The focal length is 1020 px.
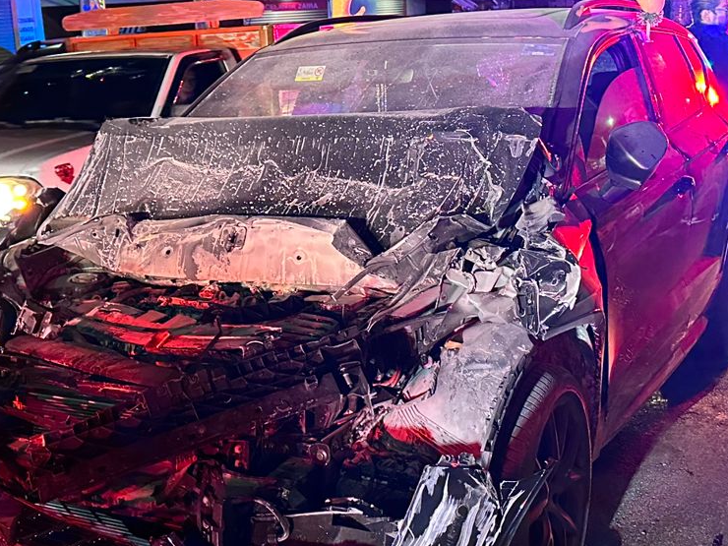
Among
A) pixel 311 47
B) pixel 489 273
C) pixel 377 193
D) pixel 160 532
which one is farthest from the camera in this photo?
pixel 311 47

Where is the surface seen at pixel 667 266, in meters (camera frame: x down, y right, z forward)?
(-0.03, 1.22, 4.18)

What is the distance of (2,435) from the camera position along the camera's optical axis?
280 centimetres

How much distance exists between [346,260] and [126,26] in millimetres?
6308

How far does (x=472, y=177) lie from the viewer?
350 cm

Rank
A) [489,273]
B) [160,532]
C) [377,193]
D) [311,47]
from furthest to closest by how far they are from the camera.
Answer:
[311,47] > [377,193] > [489,273] > [160,532]

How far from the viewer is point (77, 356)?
3025mm

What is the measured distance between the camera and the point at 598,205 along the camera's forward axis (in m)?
3.61

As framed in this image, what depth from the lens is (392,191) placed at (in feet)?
11.8

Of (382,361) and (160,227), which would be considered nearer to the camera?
(382,361)

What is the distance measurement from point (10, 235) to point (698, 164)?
300 centimetres

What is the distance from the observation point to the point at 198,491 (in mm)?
2551

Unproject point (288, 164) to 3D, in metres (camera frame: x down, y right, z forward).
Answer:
(-0.41, -0.29, 3.83)

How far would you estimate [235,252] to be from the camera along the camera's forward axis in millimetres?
3415

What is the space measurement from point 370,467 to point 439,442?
0.23m

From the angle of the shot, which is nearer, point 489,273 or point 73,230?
point 489,273

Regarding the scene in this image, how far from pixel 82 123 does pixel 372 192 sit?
4.48 metres

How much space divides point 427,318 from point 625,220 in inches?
45.0

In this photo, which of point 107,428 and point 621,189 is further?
point 621,189

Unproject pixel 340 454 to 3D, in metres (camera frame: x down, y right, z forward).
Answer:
(0.49, -0.06, 2.76)

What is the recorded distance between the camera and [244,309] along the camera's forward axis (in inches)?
127

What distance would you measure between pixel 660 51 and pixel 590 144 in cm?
145

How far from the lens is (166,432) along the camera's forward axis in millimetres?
2609
